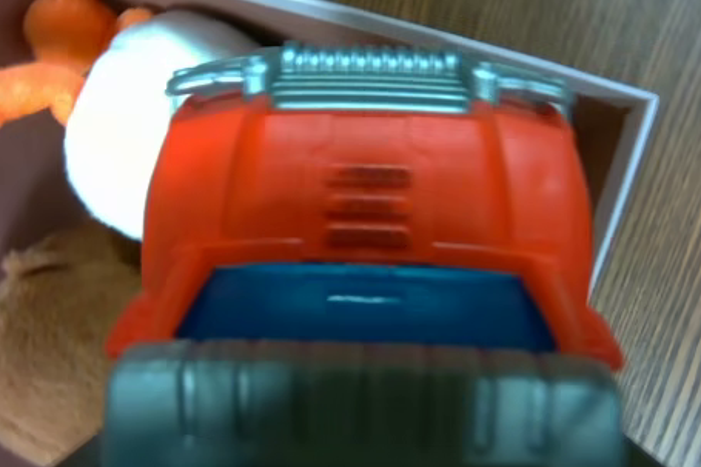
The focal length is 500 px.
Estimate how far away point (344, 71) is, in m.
0.066
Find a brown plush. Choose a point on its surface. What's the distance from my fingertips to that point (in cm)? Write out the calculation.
Where the fingertips would meet: pixel (359, 396), depth ≈ 9.5 cm
Brown plush: pixel (36, 366), depth ≈ 14.5 cm
Forward = object depth - fingertip depth = 14.5 - 9.5 = 5.0 cm
Right of the fingertips ≈ -9.5 cm
Down from the fingertips ≈ 0.9 cm
Distance = √(forward² + right² + down²) = √(5.0² + (-9.5)² + 0.9²) = 10.8 cm
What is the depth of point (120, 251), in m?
0.178
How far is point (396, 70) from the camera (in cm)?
6.6
